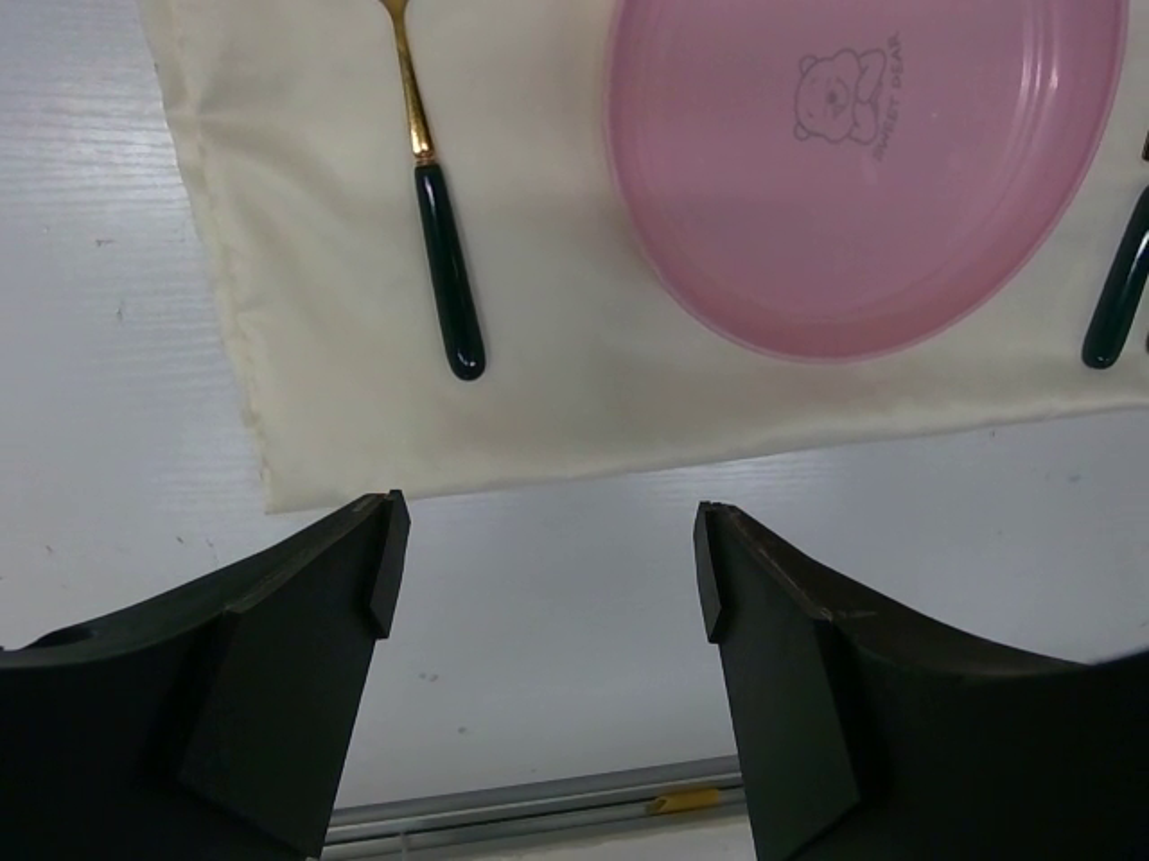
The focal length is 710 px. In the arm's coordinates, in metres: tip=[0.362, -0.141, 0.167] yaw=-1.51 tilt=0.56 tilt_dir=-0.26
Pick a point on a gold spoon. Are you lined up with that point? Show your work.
Gold spoon: at (440, 232)
Spot straight below the gripper: (492, 352)
Error right in the picture ≈ -0.017 m
Error up in the picture ≈ 0.048 m
Picture right, in the arm's axes = (cos(yaw), sin(yaw)) = (cos(-1.51), sin(-1.51)) = (0.061, -0.998)
Picture up, in the arm's axes = (-sin(yaw), cos(yaw)) = (0.998, 0.061)
Move = error right × picture right + error up × picture up = -0.017 × (0.061, -0.998) + 0.048 × (0.998, 0.061) = (0.047, 0.020) m
Goal = tip + move = (0.362, -0.141) + (0.047, 0.020) = (0.409, -0.121) m
Length of the move = √(0.047² + 0.020²) = 0.051 m
Lined up (within 0.02 m)? 0.051 ≥ 0.02, so no
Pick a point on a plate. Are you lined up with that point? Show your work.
Plate: at (844, 169)
Spot straight below the gripper: (492, 352)
Error right in the picture ≈ 0.143 m
Error up in the picture ≈ 0.070 m
Picture right, in the arm's axes = (cos(yaw), sin(yaw)) = (cos(-1.51), sin(-1.51)) = (0.061, -0.998)
Picture up, in the arm's axes = (-sin(yaw), cos(yaw)) = (0.998, 0.061)
Move = error right × picture right + error up × picture up = 0.143 × (0.061, -0.998) + 0.070 × (0.998, 0.061) = (0.079, -0.138) m
Goal = tip + move = (0.362, -0.141) + (0.079, -0.138) = (0.441, -0.279) m
Length of the move = √(0.079² + (-0.138)²) = 0.159 m
Lined up (within 0.02 m)? 0.159 ≥ 0.02, so no
